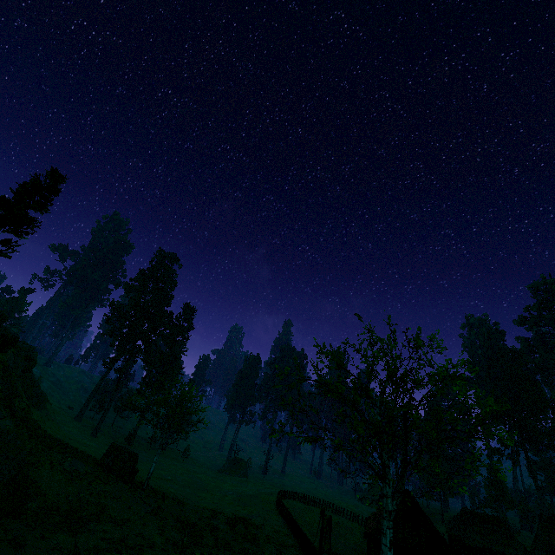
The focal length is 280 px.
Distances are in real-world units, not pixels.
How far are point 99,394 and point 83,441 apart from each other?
51350 mm

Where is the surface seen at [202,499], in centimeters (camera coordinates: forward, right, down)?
(3584, -969, 2862)

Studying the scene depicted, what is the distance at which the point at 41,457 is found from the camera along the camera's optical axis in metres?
20.4

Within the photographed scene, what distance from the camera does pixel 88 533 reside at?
16672mm

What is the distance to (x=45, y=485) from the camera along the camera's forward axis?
18.6 m

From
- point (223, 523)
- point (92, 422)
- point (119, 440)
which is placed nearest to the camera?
point (223, 523)

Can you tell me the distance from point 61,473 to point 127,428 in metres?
64.3

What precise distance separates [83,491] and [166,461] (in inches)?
1587

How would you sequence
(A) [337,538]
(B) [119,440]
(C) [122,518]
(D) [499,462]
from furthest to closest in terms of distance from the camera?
(B) [119,440], (A) [337,538], (C) [122,518], (D) [499,462]

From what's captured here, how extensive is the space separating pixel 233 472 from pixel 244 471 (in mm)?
2804

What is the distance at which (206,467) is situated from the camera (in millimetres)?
65000

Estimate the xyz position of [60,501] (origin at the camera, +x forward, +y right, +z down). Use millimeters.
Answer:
(18281, -14311, 14768)

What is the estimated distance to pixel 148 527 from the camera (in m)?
20.0

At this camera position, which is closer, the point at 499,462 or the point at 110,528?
the point at 499,462

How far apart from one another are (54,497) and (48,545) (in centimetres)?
477

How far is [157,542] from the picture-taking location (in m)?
18.5

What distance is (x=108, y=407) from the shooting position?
1969 inches

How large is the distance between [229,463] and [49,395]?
46662mm

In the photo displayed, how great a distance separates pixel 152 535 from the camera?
755 inches

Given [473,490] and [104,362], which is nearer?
[104,362]

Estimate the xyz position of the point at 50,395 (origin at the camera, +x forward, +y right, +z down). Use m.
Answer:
(68.25, -55.77, 28.90)

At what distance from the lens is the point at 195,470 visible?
53.5 metres

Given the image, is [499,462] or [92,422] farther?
[92,422]
